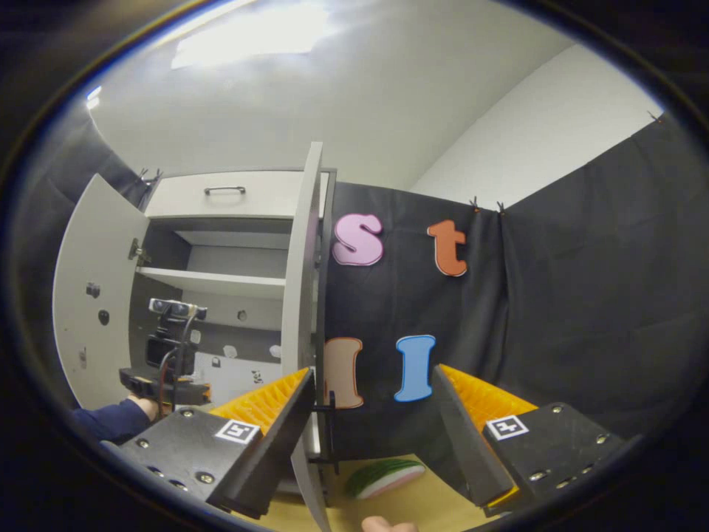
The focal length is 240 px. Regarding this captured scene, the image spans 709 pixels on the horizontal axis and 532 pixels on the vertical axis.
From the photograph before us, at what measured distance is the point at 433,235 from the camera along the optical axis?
0.909 metres

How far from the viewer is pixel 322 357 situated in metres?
0.413

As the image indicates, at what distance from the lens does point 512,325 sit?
79.6cm

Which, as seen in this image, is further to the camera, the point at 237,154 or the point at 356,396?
the point at 237,154

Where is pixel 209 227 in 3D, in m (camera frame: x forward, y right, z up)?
(0.536, -0.383, 0.114)

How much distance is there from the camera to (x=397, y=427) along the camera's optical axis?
0.694 m

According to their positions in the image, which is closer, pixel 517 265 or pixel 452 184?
pixel 517 265

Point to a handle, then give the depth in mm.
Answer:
(224, 190), 497 mm

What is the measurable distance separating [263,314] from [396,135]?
1.860m

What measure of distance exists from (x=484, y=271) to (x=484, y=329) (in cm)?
27.7

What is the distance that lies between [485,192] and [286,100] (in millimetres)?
1611

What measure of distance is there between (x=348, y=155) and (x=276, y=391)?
7.472 feet

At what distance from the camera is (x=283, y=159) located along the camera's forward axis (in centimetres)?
202.2

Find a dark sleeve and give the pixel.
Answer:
[111,421]

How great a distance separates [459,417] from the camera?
0.080 meters

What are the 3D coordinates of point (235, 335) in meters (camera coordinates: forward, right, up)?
(0.691, -0.398, -0.259)

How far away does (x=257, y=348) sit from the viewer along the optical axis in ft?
2.267

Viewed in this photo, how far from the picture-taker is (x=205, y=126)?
143.4 centimetres

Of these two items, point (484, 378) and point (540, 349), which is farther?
point (484, 378)
